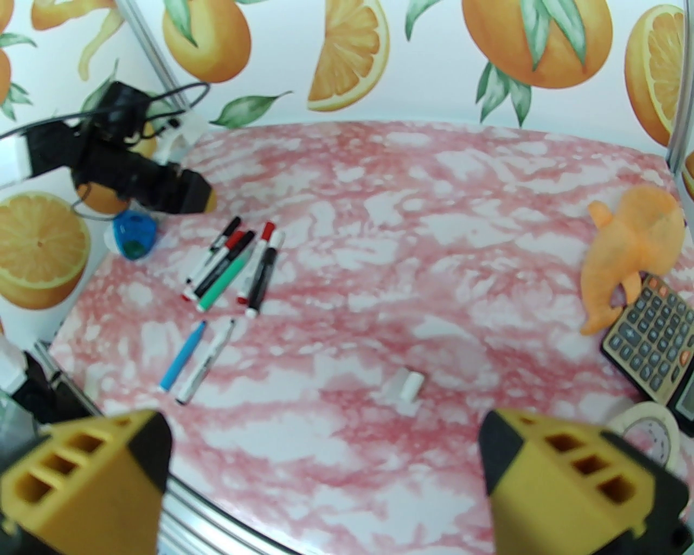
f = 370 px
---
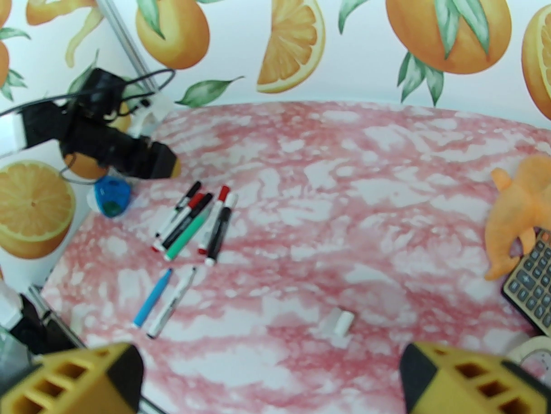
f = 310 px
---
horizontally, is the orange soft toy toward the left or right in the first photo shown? right
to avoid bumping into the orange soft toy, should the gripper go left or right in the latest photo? left
